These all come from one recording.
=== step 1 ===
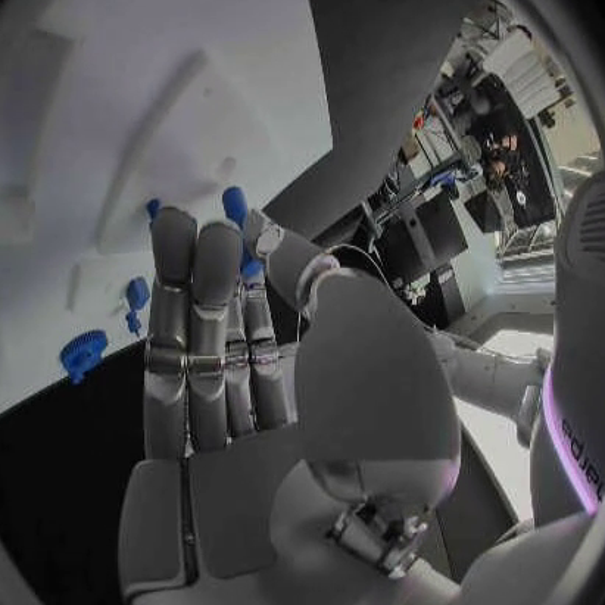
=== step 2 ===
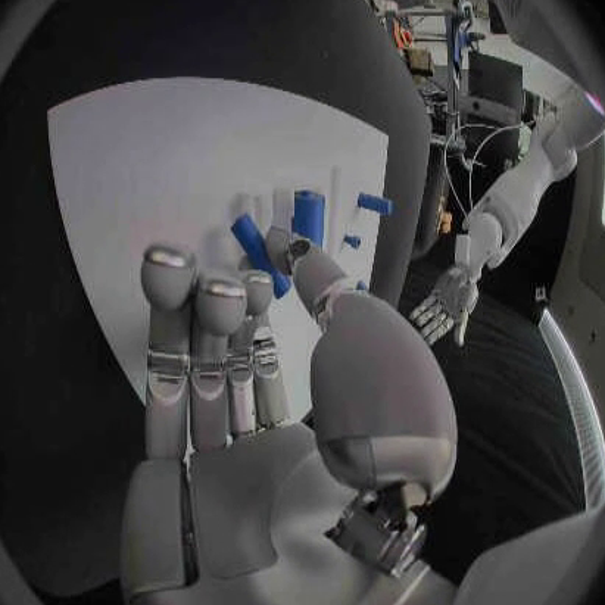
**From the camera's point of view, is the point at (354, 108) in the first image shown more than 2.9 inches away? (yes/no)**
yes

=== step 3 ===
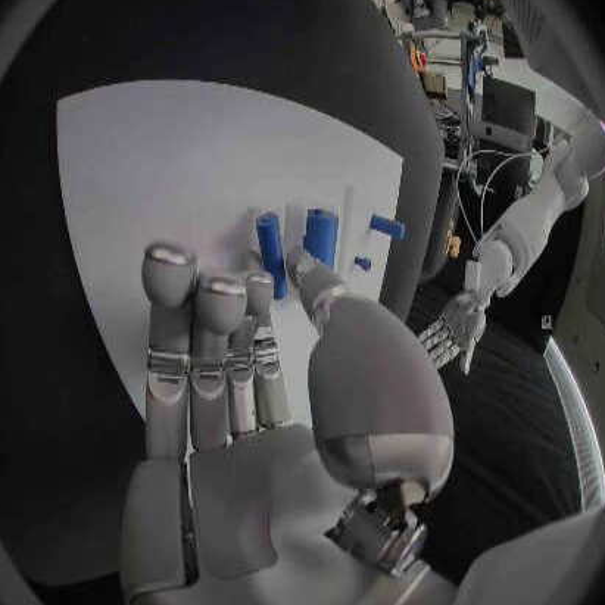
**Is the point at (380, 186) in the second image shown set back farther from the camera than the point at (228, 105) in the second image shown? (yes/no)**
yes

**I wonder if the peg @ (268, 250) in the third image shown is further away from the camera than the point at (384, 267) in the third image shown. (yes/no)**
no

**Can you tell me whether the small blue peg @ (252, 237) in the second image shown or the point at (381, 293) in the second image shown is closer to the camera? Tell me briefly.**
the small blue peg @ (252, 237) in the second image shown

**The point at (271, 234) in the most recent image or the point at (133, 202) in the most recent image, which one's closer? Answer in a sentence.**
Pretty sure it's the point at (133, 202) in the most recent image.

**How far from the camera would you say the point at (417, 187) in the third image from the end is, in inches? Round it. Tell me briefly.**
Roughly 36 inches from the viewpoint.

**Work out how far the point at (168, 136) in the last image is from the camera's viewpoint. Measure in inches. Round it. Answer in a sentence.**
The point at (168, 136) in the last image sits about 3 inches away.

